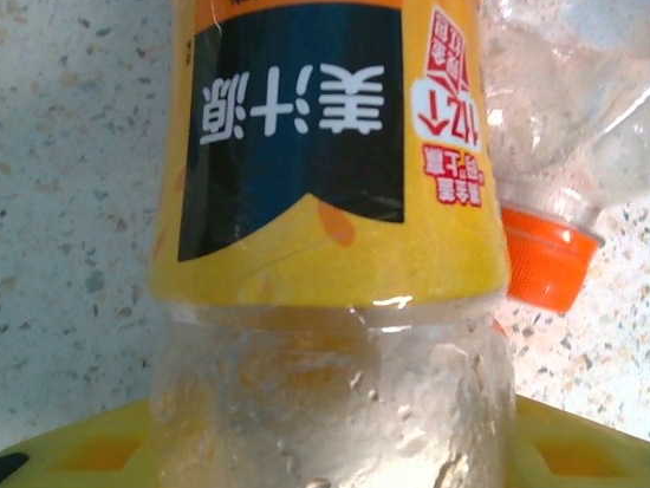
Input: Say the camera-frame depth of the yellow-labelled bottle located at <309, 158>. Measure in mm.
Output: About 55 mm.
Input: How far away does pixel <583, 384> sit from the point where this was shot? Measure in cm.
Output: About 12.9 cm.
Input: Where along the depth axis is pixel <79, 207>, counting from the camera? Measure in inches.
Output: About 4.2 in.
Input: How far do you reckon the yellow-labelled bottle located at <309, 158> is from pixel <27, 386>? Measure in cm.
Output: About 9.3 cm.
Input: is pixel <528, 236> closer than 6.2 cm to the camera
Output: No.
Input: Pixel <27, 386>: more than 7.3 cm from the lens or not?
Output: Yes.
